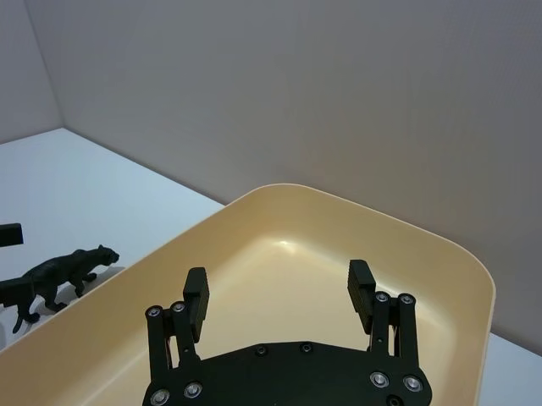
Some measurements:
How far from the camera would you say the spot at pixel (x=476, y=96) is (millimetres)? Digits only. 236
When you look at this picture and think about how far things are from the camera, which would you say is nearer, the panther near (x=56, y=274) or the spot at pixel (x=509, y=391)? spot at pixel (x=509, y=391)
As seen in the photo, which lies farther from the camera: the spot at pixel (x=464, y=74) or the spot at pixel (x=286, y=232)? spot at pixel (x=286, y=232)
Say the depth of the spot at pixel (x=478, y=22). (in millimetres) Digits only. 215
Tell me the distance from the viewpoint to the spot at pixel (x=22, y=16). (in millimetres) Digits only. 599
What's the distance from my viewpoint to the spot at pixel (x=98, y=16) (millimetres)? Digits only. 465
